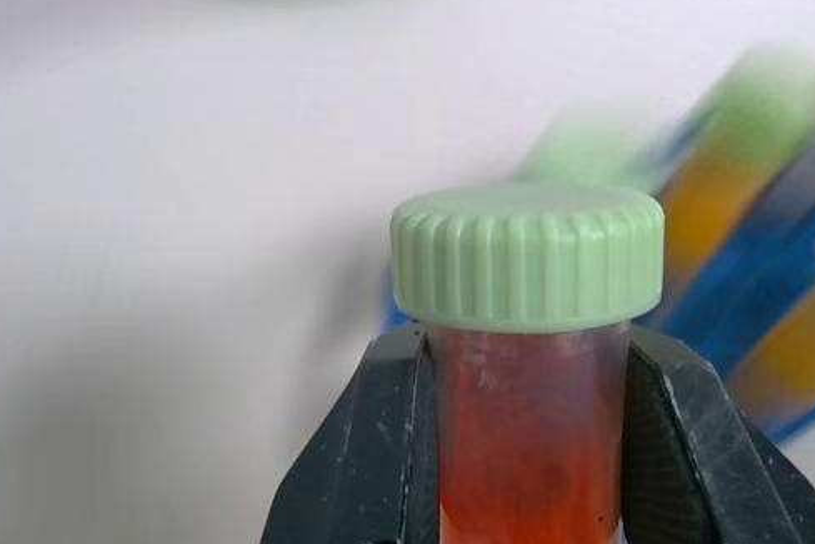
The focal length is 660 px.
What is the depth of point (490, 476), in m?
0.08
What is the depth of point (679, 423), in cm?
6.9
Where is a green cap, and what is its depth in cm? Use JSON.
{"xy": [514, 256], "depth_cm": 7.1}
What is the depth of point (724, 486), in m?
0.06
